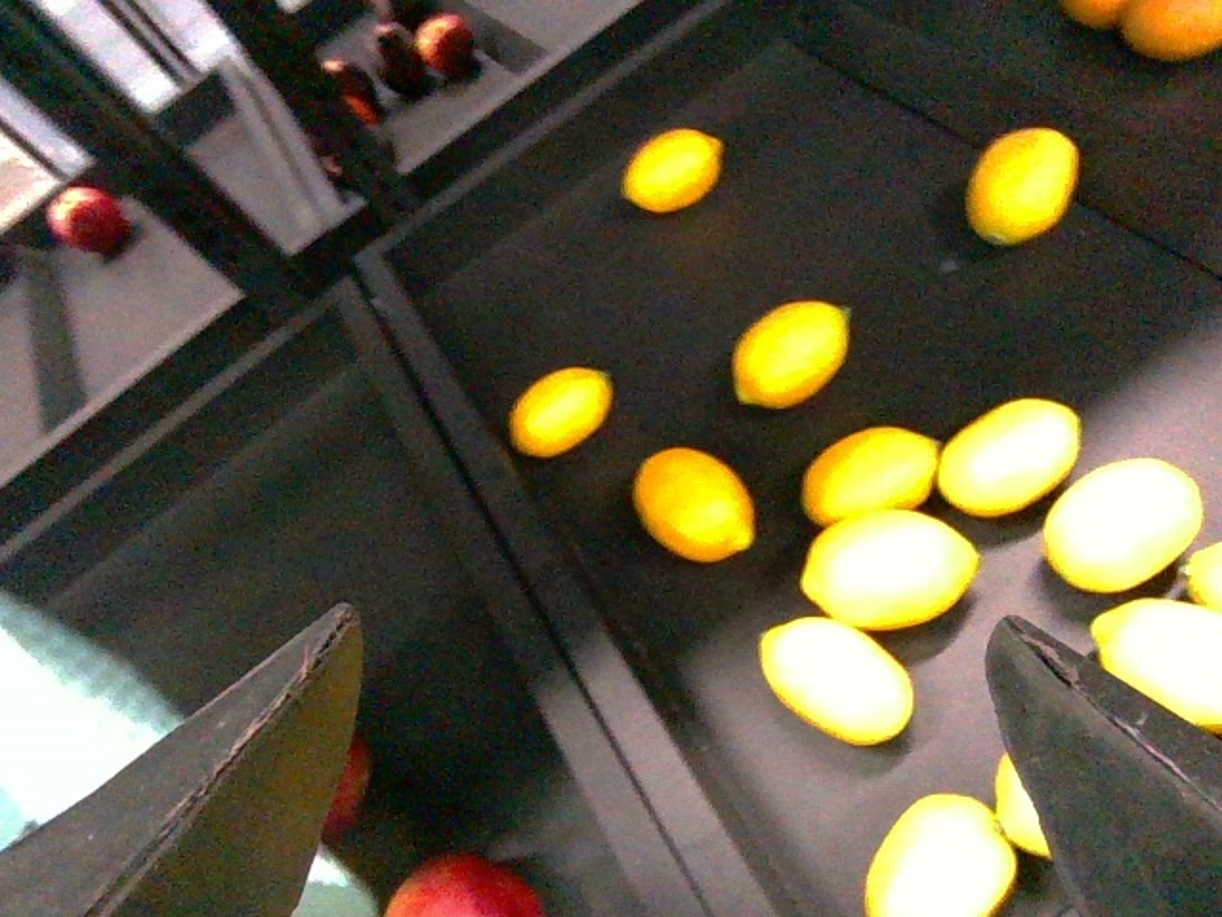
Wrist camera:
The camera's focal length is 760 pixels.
If y increases upward from the bottom of the image, is the y of the lemon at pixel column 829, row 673 minus the y of the small yellow fruit at pixel column 694, row 505 negative or positive?

Negative

If pixel rows were numbered from the bottom of the photo upward, which of the small yellow fruit at pixel column 694, row 505 or the lemon would sit on a lower-numbered row?

The lemon

